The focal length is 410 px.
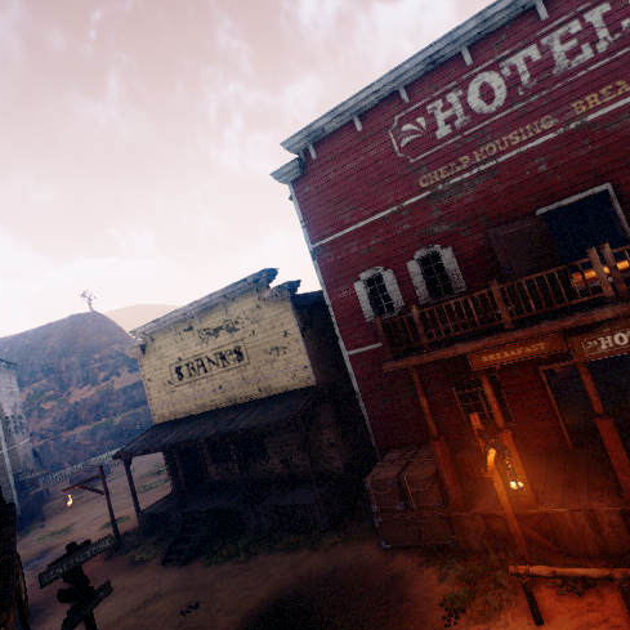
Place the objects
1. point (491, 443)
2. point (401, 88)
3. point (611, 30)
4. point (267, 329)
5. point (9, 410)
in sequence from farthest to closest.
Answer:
point (9, 410), point (267, 329), point (401, 88), point (611, 30), point (491, 443)

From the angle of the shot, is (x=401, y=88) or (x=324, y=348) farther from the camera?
(x=324, y=348)

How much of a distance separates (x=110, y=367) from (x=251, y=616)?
55334 mm

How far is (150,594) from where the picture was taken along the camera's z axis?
45.2 ft

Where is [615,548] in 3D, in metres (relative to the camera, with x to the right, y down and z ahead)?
(5.98, 4.58, 8.59)

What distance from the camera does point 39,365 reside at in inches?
2471

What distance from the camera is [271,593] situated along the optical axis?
37.8 ft

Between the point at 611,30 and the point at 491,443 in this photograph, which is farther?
the point at 611,30

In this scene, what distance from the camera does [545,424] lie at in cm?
1158

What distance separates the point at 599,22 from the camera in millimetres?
9410

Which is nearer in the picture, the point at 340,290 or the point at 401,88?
the point at 401,88

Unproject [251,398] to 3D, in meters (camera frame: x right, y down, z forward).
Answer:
(-2.55, 3.32, 17.22)

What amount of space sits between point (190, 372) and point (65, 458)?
3337 centimetres

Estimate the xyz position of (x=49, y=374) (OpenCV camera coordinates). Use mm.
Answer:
(-38492, 8286, 61572)

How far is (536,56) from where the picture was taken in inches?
402

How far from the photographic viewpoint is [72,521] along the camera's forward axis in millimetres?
25866

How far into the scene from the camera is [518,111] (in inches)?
419

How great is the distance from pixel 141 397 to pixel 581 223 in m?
48.9

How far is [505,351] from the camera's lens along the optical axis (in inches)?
346

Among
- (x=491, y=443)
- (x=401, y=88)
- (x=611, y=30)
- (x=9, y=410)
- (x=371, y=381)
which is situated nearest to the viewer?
(x=491, y=443)

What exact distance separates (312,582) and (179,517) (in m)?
8.37

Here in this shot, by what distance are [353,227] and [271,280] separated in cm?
408

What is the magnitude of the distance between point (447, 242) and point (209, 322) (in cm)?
1061
